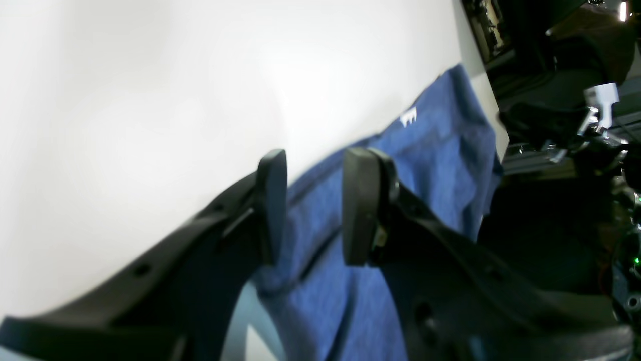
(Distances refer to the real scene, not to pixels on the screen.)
[request] distance from pixel (296, 209) to pixel (324, 204)?
[reply] 2.5 cm.
[request] Give me the range from the camera to pixel (324, 204).
[reply] 20.8 cm.
[request] How far does the camera sit from pixel (296, 209)?
[reply] 19.4 cm.
[request] Figure out whether pixel (43, 250) or pixel (422, 52) is nearer the camera.
[reply] Pixel (43, 250).
[request] For this image, determine the depth of pixel (81, 220).
[reply] 12.3 cm.
[request] depth of pixel (39, 90)
[reply] 12.4 cm.
[request] What's the range from the camera to pixel (38, 288)?
[reply] 10.9 cm.
